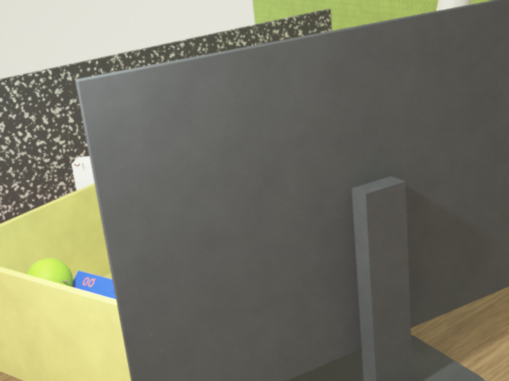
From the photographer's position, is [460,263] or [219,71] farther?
[460,263]

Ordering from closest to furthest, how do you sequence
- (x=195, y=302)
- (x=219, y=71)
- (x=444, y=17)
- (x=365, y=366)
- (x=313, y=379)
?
(x=219, y=71), (x=195, y=302), (x=444, y=17), (x=365, y=366), (x=313, y=379)

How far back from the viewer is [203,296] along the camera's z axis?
2.517 ft

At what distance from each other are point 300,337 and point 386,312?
107 mm

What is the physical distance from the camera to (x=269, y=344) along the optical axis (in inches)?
32.48

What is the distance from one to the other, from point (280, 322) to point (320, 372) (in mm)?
180

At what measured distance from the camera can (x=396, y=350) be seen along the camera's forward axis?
88.8 cm

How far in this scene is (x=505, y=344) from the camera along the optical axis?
100.6cm

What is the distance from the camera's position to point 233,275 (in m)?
0.78

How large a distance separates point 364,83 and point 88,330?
0.44 m

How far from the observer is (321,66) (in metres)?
0.77

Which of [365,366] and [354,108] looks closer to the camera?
[354,108]

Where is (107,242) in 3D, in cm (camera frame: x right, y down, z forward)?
(-13.7, 4.9, 69.9)

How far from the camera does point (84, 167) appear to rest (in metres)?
1.41

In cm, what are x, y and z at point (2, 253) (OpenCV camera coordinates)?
(-38.6, 9.7, 114.8)

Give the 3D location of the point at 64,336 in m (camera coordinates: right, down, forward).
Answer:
(-0.238, 0.183, 0.940)

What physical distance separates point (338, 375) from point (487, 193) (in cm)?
30.0

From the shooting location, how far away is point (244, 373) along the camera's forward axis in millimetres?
818

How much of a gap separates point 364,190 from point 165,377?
0.949 feet

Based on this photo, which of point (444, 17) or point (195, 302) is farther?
point (444, 17)

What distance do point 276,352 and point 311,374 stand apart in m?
0.15

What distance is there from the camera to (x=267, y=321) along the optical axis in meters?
0.82

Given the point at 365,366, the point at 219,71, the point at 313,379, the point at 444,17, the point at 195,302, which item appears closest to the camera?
the point at 219,71
